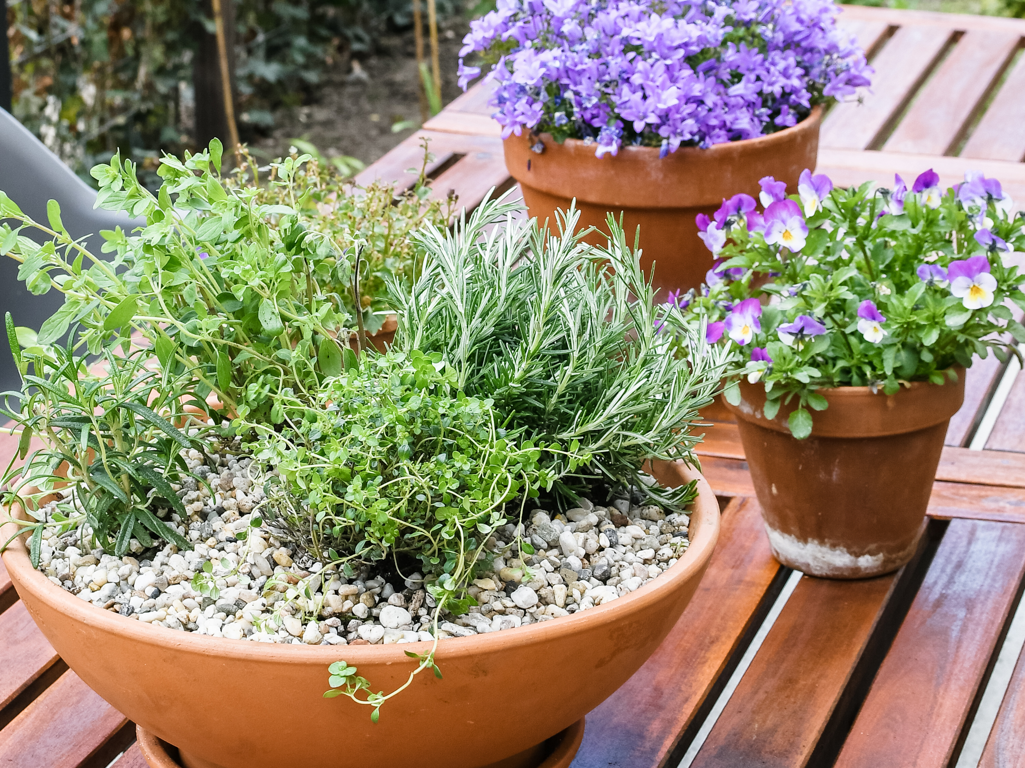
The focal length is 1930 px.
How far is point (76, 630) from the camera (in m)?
0.873
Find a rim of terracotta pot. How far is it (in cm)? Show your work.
Position in the image: (379, 651)
Edge pixels: (12, 576), (706, 561)
Size in the image = √((706 − 12)² + (576 − 561)²) = 694 px
Physical size ≈ 31.0 cm
Depth = focal length × physical size / size in the image = 1930 × 31.0 / 694 = 86.2 cm
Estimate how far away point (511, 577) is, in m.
0.903
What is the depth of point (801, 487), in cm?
110.0
